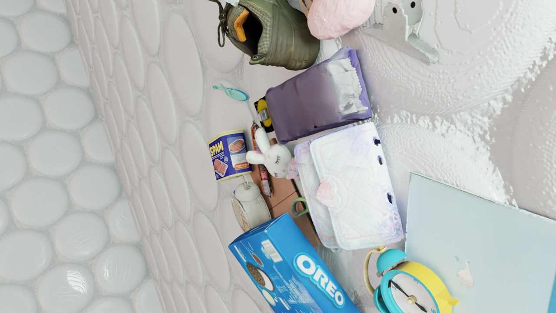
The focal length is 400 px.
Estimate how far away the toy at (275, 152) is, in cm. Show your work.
Edge pixels: (247, 151), (295, 178)
Real span ≈ 9.5 cm
Span in the image = √((295 - 247)² + (178 - 151)²) = 55 px
Distance from the camera = focal length × real span / span in the image = 400 × 9.5 / 55 = 69.1 cm
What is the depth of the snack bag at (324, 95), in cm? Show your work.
Edge pixels: (267, 109), (364, 79)
Real span ≈ 14.5 cm
Span in the image = √((364 - 267)² + (109 - 79)²) = 102 px
Distance from the camera = focal length × real span / span in the image = 400 × 14.5 / 102 = 56.9 cm
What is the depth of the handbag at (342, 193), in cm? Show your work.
Edge pixels: (332, 131), (362, 248)
Real span ≈ 16.4 cm
Span in the image = √((362 - 332)² + (248 - 131)²) = 121 px
Distance from the camera = focal length × real span / span in the image = 400 × 16.4 / 121 = 54.2 cm
